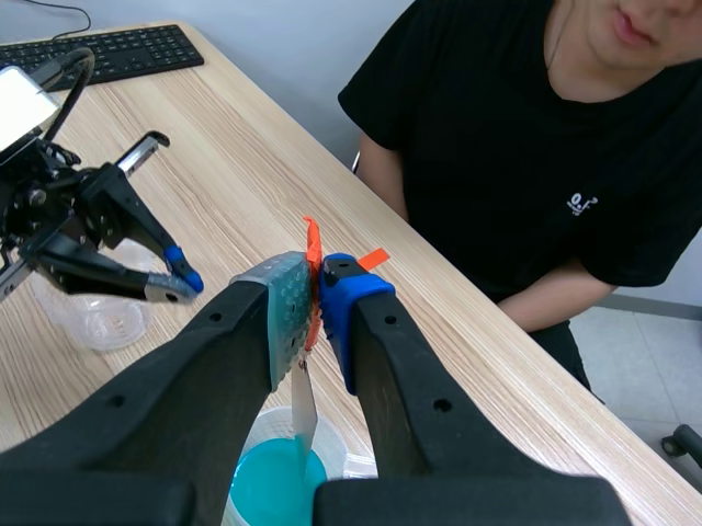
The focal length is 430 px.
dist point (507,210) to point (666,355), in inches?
A string stretched from point (507,210) to point (666,355) would measure 49.6 in.
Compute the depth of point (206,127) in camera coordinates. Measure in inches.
The range from the camera to point (206,127) is 25.6 in.
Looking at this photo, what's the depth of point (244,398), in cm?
Along the camera's viewing axis, point (244,398) is 9.3 cm out.
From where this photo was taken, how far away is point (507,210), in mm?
In camera coordinates, point (507,210) has a depth of 606 mm.
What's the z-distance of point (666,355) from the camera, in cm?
The depth of point (666,355) is 145.2 cm.
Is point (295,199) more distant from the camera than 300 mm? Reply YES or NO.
YES
